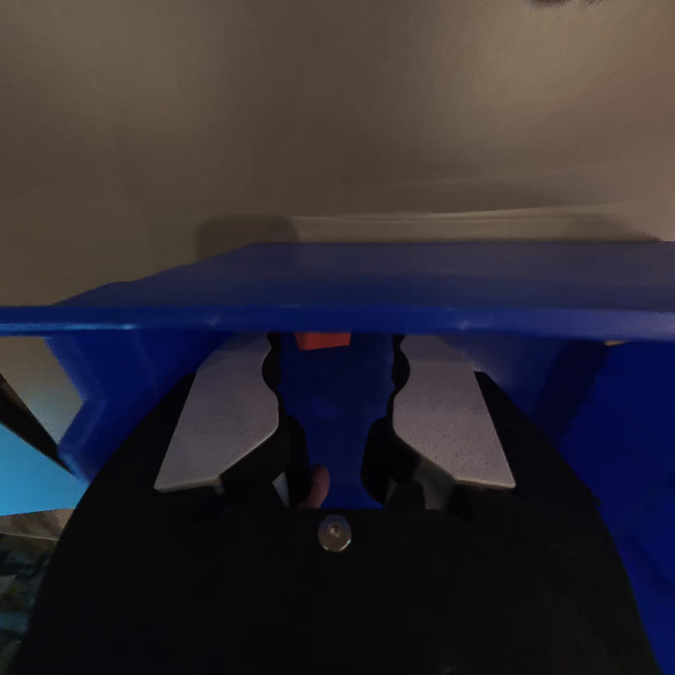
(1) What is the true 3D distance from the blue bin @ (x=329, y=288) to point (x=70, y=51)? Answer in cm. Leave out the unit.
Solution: 15.5
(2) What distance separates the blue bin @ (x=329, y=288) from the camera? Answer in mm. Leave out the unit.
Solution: 54
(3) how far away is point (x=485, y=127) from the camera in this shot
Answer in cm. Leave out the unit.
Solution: 10.9
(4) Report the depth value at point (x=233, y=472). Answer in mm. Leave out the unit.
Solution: 63
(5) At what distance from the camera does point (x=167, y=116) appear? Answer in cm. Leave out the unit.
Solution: 11.8
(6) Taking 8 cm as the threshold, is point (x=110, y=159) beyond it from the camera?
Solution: Yes.
